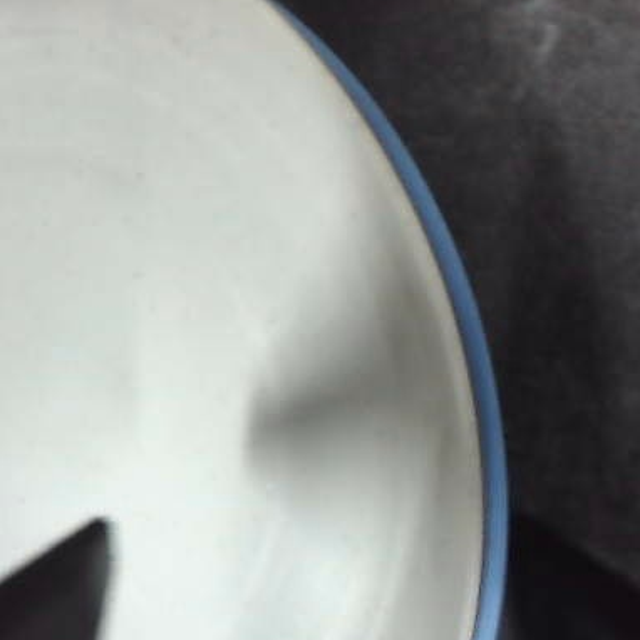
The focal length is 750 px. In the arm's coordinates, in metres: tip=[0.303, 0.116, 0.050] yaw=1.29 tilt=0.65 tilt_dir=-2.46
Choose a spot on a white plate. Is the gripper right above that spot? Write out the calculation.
White plate: pixel (10, 294)
Spot straight below the gripper: (354, 522)
Gap right in the image ≈ -0.082 m
Gap up in the image ≈ 0.042 m
Image right, in the arm's axes = (cos(yaw), sin(yaw)) = (cos(1.29), sin(1.29)) = (0.277, 0.961)
Image up, in the arm's axes = (-sin(yaw), cos(yaw)) = (-0.961, 0.277)
Move = gap right × image right + gap up × image up = -0.082 × (0.277, 0.961) + 0.042 × (-0.961, 0.277) = (-0.063, -0.067) m
New position = tip + move = (0.303, 0.116) + (-0.063, -0.067) = (0.240, 0.049) m
Distance to move = √((-0.063)² + (-0.067)²) = 0.092 m
Lined up (within 0.02 m)? 0.092 ≥ 0.02, so no
